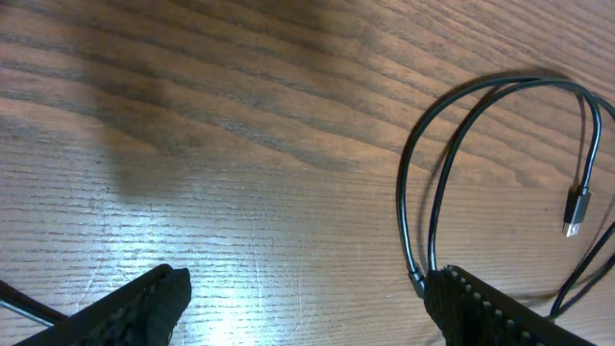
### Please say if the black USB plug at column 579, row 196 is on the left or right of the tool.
right

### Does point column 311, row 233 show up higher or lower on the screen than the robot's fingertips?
higher

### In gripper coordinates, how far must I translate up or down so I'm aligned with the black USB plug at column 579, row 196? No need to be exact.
0.06 m down

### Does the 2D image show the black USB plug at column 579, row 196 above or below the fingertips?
above

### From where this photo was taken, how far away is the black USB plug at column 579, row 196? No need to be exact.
about 0.26 m

